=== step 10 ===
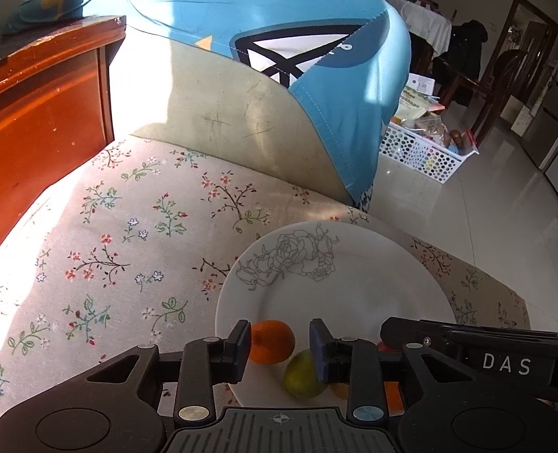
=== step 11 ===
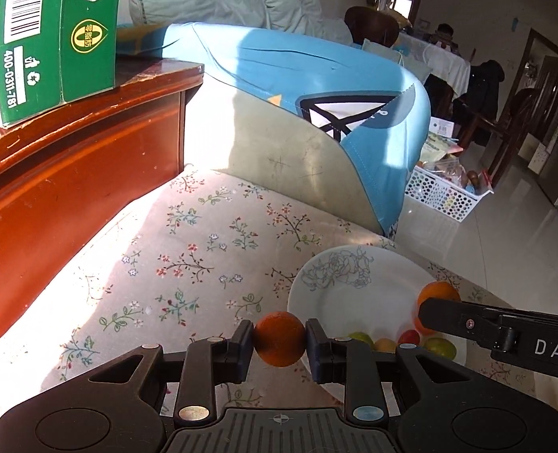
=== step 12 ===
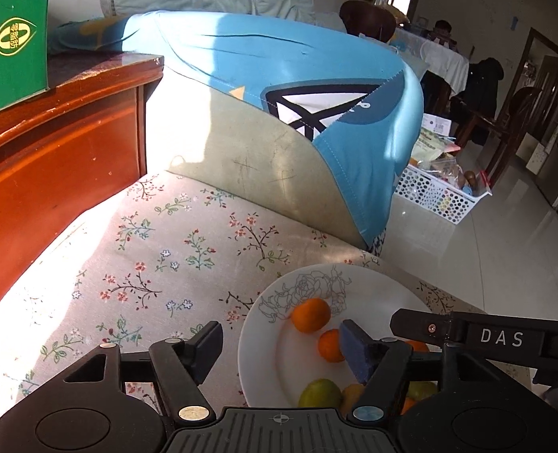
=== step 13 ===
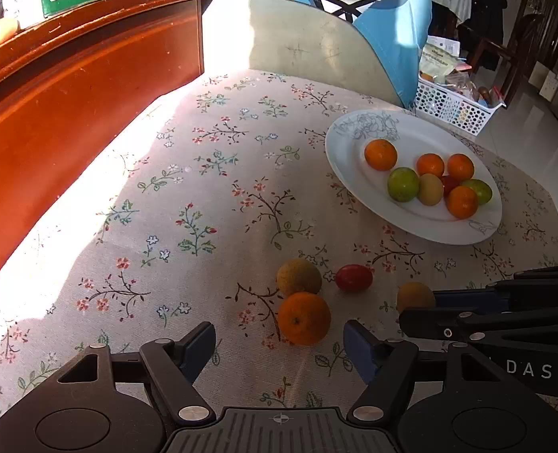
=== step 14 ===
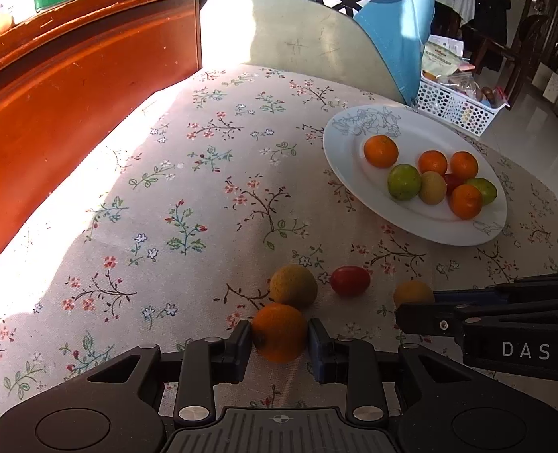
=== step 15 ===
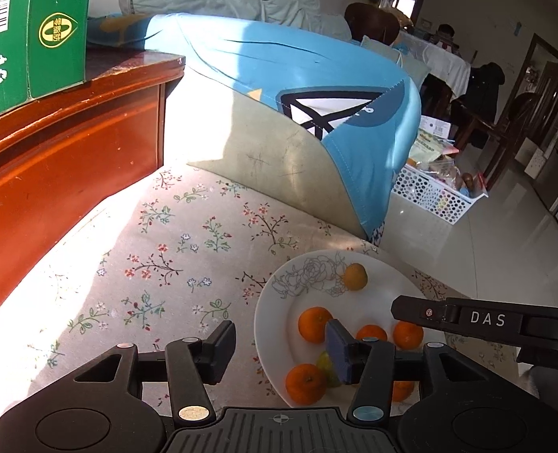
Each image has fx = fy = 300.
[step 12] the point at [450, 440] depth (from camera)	0.04 metres
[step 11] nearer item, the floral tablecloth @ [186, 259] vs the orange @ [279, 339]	the orange
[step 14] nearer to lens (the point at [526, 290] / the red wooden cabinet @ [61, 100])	the point at [526, 290]
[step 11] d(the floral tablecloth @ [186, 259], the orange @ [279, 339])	0.20 metres
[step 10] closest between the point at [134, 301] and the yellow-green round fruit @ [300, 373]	the yellow-green round fruit @ [300, 373]
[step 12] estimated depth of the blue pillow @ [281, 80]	0.27 metres
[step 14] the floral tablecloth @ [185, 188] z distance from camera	0.25 metres
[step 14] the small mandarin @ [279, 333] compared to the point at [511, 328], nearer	the point at [511, 328]
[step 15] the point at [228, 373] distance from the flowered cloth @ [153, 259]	0.14 metres
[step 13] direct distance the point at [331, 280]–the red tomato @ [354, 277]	0.02 metres
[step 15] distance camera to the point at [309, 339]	0.25 metres
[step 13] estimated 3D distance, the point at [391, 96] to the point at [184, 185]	0.31 metres
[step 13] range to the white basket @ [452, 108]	1.04 metres
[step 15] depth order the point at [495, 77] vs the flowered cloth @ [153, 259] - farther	the point at [495, 77]
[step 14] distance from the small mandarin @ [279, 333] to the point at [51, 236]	0.22 metres
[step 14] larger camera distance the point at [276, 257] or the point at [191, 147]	the point at [191, 147]
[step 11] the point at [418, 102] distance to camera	0.29 metres
